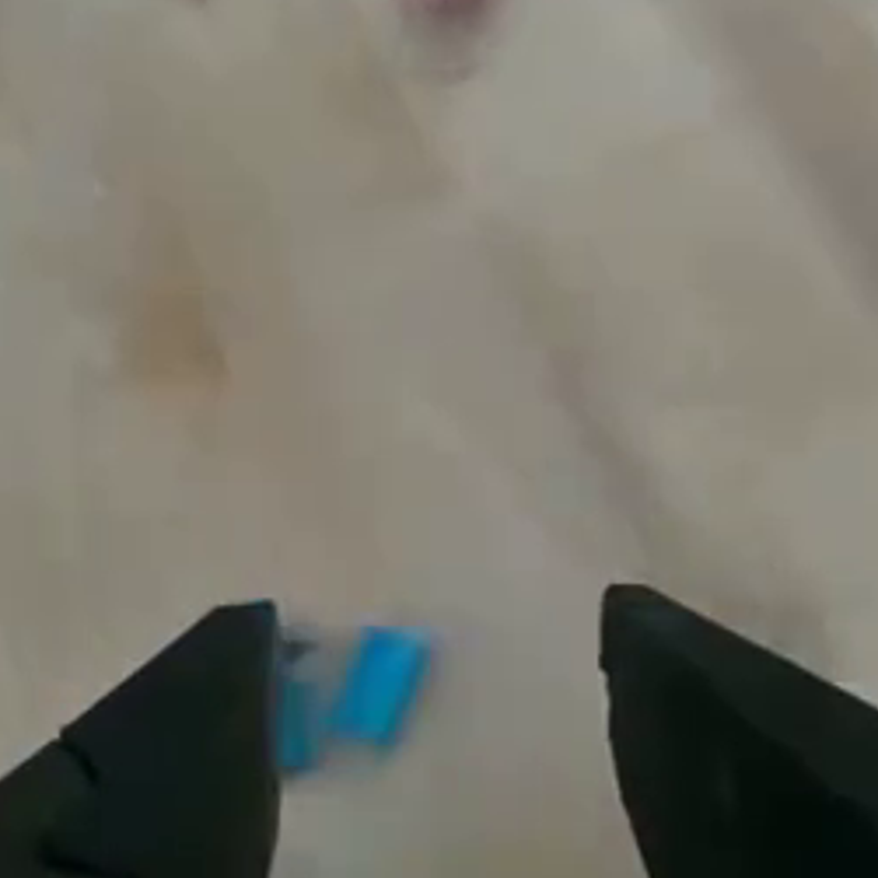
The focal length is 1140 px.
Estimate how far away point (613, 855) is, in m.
0.148
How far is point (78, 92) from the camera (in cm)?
22.1
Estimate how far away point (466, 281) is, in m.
0.186
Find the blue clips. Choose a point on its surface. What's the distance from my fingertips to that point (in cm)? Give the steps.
Where the fingertips would meet: at (432, 626), depth ≈ 11.0 cm
Blue clips: at (355, 687), depth ≈ 15.9 cm
Forward = object depth − fingertip depth = 15.9 − 11.0 = 4.9 cm
Right of the fingertips ≈ -0.6 cm
Down from the fingertips ≈ 1.7 cm
Distance = √(forward² + right² + down²) = √(4.9² + (-0.6)² + 1.7²) = 5.2 cm
